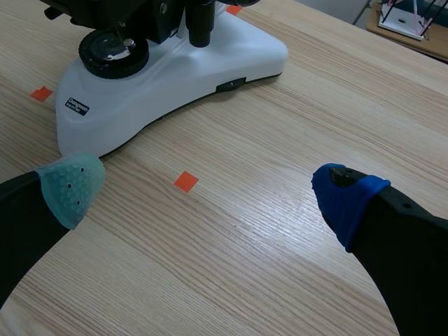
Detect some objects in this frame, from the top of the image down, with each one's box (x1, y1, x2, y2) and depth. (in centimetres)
1. white microscope: [41, 0, 288, 157]; 27.1 cm
2. orange tape square: [226, 6, 242, 15]; 44.4 cm
3. orange tape square: [30, 86, 52, 102]; 33.3 cm
4. orange tape square: [174, 172, 199, 192]; 29.9 cm

